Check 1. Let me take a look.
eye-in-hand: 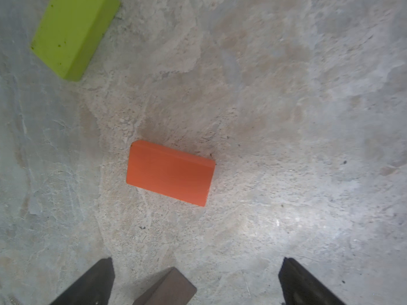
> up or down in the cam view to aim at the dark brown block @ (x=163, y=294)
down
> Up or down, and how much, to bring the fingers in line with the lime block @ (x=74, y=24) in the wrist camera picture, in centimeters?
10.2 cm up
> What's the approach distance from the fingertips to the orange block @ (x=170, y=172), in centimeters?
5.6 cm
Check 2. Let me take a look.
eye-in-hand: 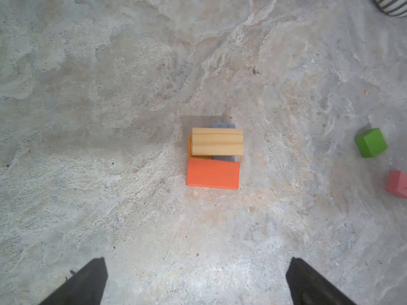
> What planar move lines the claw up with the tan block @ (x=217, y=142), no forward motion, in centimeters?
2.6 cm to the right, 0.1 cm up
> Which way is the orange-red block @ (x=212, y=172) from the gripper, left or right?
right
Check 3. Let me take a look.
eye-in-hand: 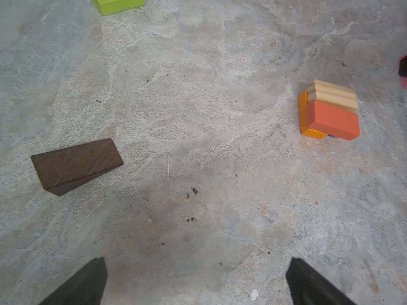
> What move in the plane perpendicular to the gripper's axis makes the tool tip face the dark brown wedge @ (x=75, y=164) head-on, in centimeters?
10.3 cm to the left, 0.7 cm up
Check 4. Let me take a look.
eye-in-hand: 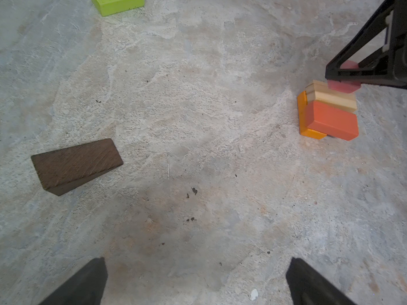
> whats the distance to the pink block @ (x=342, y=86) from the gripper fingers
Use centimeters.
24.1 cm
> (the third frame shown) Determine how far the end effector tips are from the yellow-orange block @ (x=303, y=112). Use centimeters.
23.6 cm
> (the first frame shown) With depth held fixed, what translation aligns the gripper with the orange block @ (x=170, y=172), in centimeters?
1.7 cm to the left, 1.7 cm up
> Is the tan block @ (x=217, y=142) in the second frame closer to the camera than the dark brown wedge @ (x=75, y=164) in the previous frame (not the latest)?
nope
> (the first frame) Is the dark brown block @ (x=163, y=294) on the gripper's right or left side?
left
